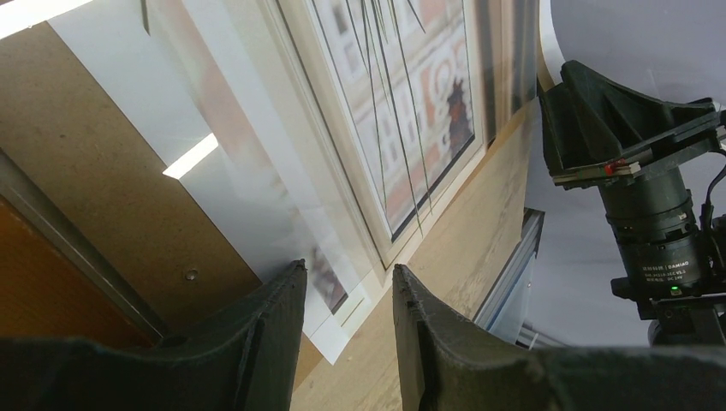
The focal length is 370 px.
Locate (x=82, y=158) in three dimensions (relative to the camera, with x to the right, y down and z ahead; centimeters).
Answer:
(-6.6, -1.1, 8.4)

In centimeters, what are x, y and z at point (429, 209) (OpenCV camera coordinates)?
(3.8, 0.0, 23.0)

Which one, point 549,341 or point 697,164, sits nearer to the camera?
point 697,164

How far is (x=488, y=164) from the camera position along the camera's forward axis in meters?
0.298

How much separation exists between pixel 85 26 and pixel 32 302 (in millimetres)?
63

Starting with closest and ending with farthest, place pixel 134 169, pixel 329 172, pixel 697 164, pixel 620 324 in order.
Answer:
pixel 134 169 → pixel 329 172 → pixel 697 164 → pixel 620 324

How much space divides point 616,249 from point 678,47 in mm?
268

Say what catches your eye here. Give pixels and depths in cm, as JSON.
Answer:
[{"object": "cork-brown backing board", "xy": [94, 180], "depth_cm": 8.7}]

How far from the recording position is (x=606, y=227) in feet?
1.582

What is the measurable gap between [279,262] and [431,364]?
3.58 inches

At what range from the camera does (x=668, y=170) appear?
270mm

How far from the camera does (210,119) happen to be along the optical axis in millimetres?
104

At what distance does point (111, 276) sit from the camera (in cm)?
9.6

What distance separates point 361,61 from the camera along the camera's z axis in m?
0.144

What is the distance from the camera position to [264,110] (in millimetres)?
117

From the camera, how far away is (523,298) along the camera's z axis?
0.609 meters

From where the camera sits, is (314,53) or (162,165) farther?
(314,53)

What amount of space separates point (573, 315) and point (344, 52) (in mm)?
640
